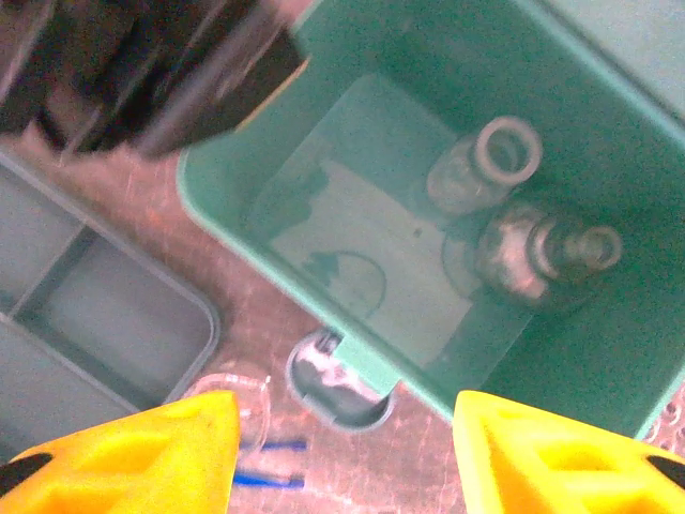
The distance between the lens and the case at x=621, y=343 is 19.6 centimeters.
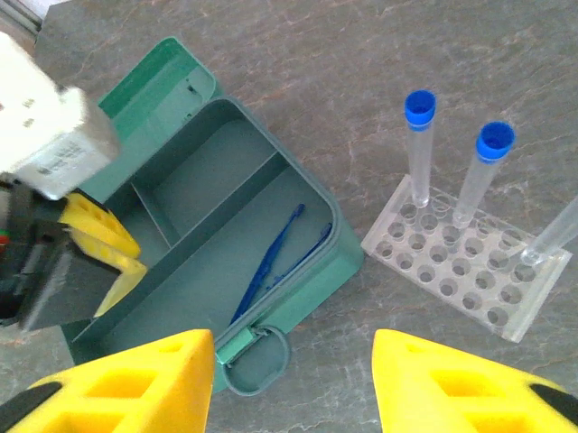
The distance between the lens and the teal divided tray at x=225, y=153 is 29.5 centimeters.
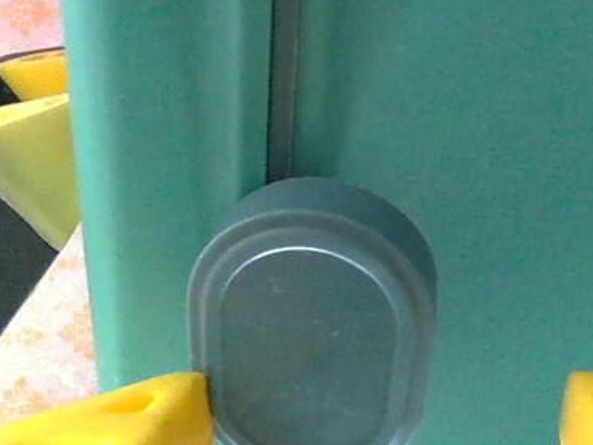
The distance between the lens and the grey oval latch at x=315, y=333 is 8.4 centimeters.
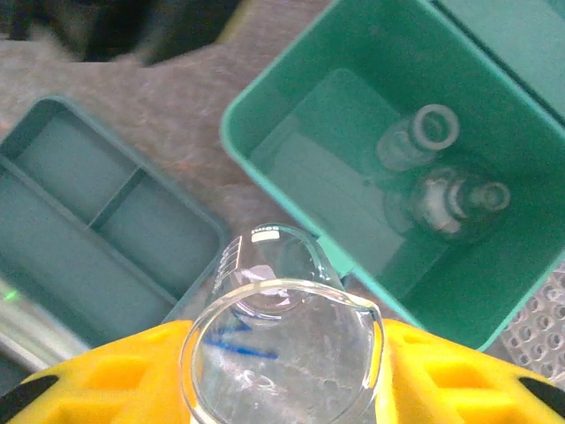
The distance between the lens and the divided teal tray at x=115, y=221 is 32.4 centimeters.
